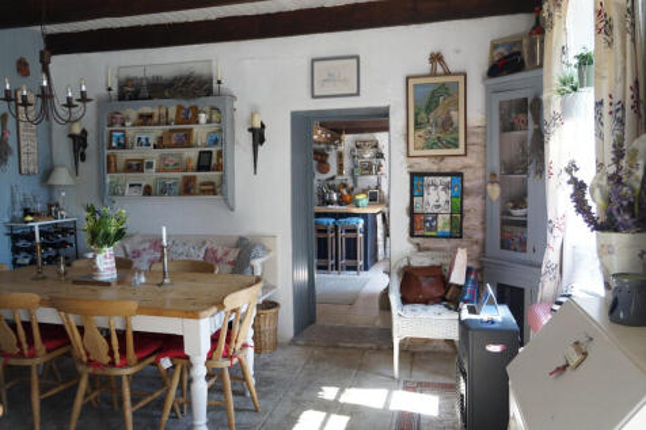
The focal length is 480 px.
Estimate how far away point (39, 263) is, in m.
3.172
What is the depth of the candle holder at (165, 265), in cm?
299.0
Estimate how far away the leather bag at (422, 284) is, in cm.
357.6
